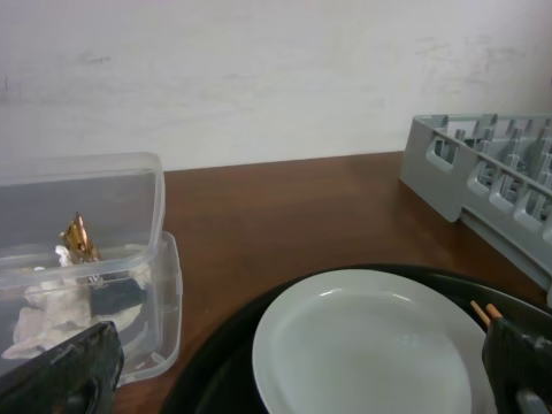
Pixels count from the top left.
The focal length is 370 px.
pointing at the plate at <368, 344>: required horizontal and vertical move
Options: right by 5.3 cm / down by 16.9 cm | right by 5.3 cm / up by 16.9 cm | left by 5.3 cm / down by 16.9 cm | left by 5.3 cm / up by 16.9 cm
right by 5.3 cm / down by 16.9 cm
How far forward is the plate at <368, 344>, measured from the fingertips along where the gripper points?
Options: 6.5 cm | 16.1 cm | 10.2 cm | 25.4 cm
16.1 cm
